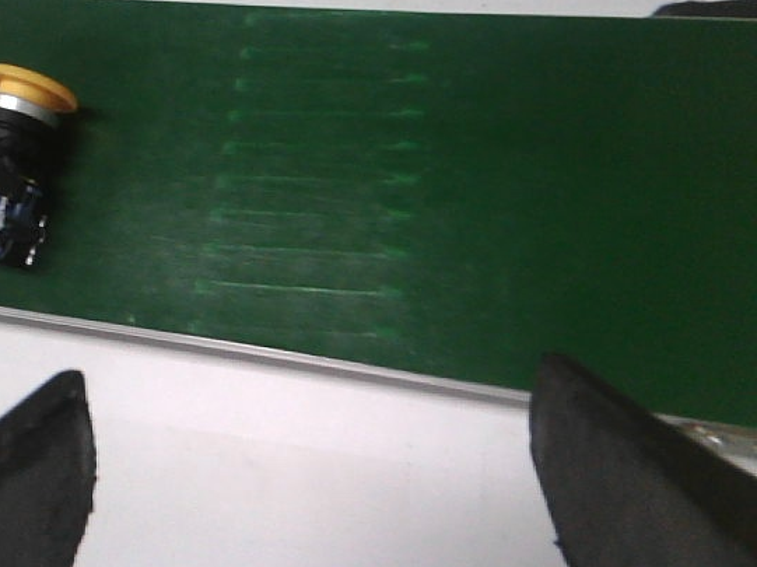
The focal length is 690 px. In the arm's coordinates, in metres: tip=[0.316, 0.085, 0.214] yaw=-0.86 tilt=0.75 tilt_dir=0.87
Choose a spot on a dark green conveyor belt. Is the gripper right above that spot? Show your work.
Dark green conveyor belt: at (447, 195)
Spot straight below the gripper: (392, 467)
Offset right in the image ≈ 0.031 m
Offset up in the image ≈ 0.095 m
Image right, in the arm's axes = (cos(yaw), sin(yaw)) = (cos(-0.86), sin(-0.86)) = (0.652, -0.758)
Image up, in the arm's axes = (-sin(yaw), cos(yaw)) = (0.758, 0.652)
Move = offset right × image right + offset up × image up = 0.031 × (0.652, -0.758) + 0.095 × (0.758, 0.652) = (0.092, 0.038) m
Target = tip + move = (0.316, 0.085) + (0.092, 0.038) = (0.408, 0.123) m
Distance to move = √(0.092² + 0.038²) = 0.100 m
Lined up (within 0.02 m)? 0.100 ≥ 0.02, so no
